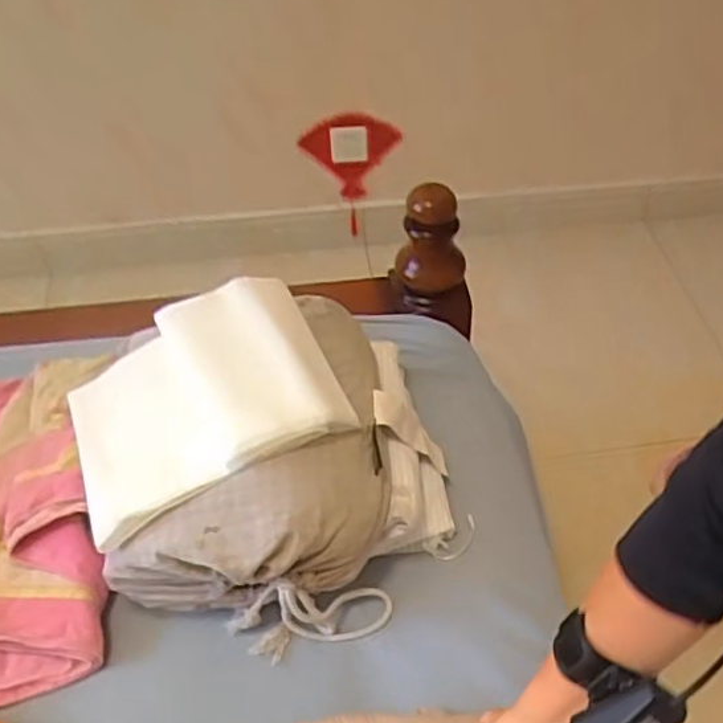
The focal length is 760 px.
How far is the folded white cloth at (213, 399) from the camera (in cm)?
79.2
